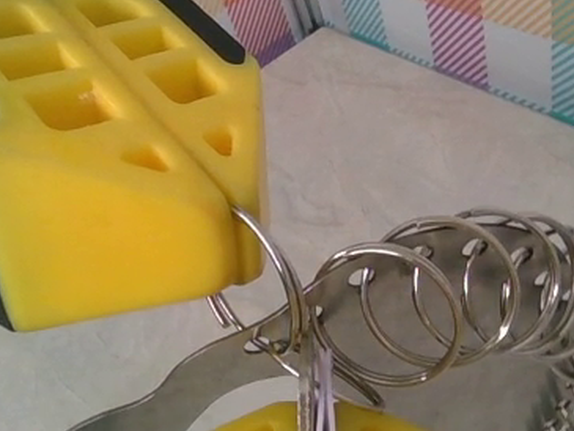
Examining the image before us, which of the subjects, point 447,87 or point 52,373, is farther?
point 447,87

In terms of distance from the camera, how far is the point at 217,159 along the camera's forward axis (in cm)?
8.8

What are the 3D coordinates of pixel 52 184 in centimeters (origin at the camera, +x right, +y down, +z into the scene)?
(-3.0, -0.4, 8.0)

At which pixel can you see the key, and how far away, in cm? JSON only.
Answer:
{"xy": [323, 406], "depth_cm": 7.8}

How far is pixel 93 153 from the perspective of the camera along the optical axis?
8.2 centimetres

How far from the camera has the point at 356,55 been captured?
0.83 metres

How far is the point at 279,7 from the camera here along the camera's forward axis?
3.046 ft

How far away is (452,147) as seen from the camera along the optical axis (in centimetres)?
65.4

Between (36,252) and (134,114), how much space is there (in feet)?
0.08

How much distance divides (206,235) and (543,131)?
0.62 metres

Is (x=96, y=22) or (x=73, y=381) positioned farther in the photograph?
(x=73, y=381)

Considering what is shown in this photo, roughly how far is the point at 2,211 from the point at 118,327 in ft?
1.87

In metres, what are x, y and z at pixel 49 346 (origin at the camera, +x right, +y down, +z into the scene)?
(-0.242, 0.134, 0.639)

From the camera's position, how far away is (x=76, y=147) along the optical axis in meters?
0.08

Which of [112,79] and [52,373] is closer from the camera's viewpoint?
[112,79]

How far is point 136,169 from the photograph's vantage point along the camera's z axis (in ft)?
0.27

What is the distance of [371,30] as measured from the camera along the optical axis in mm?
850
